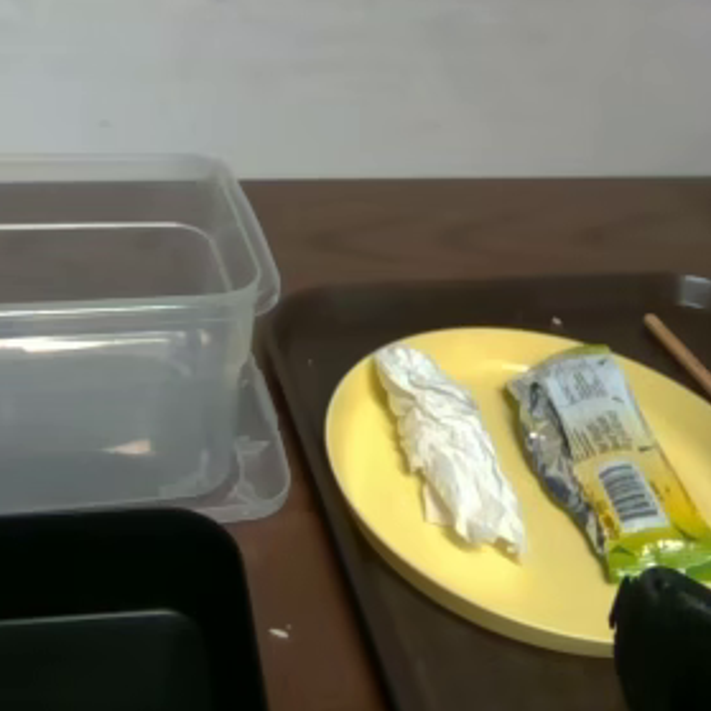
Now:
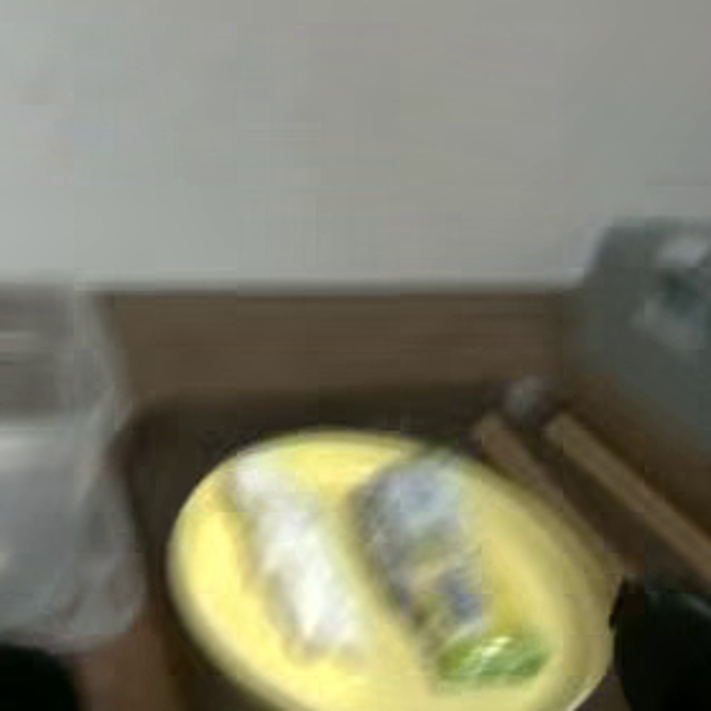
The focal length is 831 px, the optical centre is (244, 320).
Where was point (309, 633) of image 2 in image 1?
[463, 523]
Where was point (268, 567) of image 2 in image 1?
[421, 455]
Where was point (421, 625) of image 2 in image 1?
[584, 522]
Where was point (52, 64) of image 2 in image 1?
out of view
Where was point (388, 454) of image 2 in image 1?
[547, 346]
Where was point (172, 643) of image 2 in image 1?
[325, 524]
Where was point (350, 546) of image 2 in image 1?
[507, 439]
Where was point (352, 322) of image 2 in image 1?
[506, 211]
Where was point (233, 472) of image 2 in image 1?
[383, 360]
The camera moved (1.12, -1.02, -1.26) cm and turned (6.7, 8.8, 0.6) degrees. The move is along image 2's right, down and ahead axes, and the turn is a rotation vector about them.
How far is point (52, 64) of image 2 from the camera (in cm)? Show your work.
Match in image 1: out of view, so can't triangulate
Depth ≈ 54.9 cm
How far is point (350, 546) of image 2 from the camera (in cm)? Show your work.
Match in image 1: (507, 439)
Lens distortion: small
Without the rotation = (507, 439) rotated by (-6.7, -8.8, -0.6) degrees = (378, 532)
Parallax in x = 378 - 350 = 28 px
Pixels from centre = 378 - 244 = 134 px
Depth = (focal length * move right - pixels from centre * move ahead) / parallax = (831 * 1.12 - 134 * (-1.26)) / 28 = (930.72 - (-168.84)) / 28 = 1099.56 / 28 = 39.3 cm
